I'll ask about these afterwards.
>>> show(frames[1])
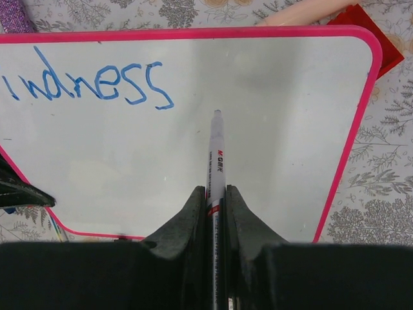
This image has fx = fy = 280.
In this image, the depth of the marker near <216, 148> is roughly 144 mm.
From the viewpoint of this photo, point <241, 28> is 186 mm away.
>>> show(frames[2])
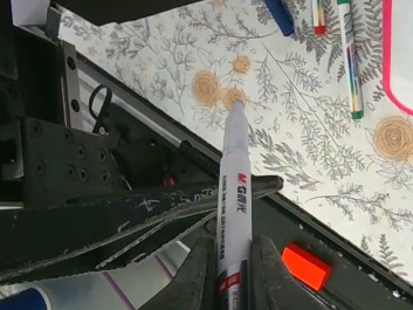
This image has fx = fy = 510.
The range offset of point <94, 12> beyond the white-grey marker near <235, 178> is 64 mm.
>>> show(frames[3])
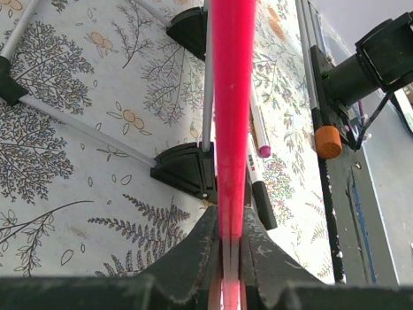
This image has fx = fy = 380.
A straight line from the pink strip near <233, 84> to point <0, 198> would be 146 mm long.
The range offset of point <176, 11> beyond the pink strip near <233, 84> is 302 mm.
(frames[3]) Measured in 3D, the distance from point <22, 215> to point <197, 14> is 222 mm.
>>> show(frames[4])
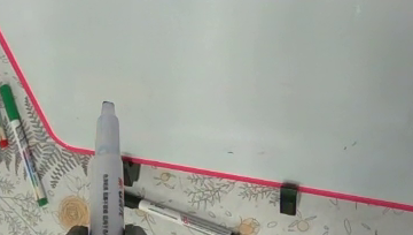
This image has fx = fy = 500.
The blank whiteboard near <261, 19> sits 313 mm from the camera.
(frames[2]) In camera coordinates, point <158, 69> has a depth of 601 mm.
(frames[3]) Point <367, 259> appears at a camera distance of 400 mm.
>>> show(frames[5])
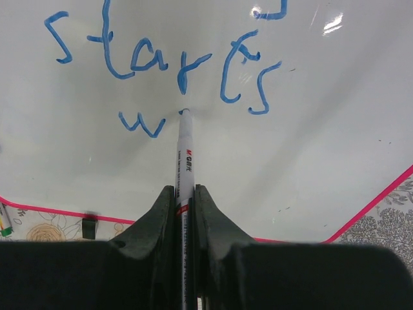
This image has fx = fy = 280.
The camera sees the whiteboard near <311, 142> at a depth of 209 mm.
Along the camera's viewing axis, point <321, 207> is 265 mm out.
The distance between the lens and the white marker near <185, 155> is 148 mm.
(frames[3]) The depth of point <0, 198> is 171 mm.
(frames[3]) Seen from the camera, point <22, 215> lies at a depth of 174 mm.
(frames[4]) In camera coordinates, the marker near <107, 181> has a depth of 131 mm.
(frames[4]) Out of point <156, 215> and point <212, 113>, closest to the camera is point <212, 113>.
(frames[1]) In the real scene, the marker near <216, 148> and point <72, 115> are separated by 170 mm, point to point.
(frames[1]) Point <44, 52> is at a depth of 215 mm.
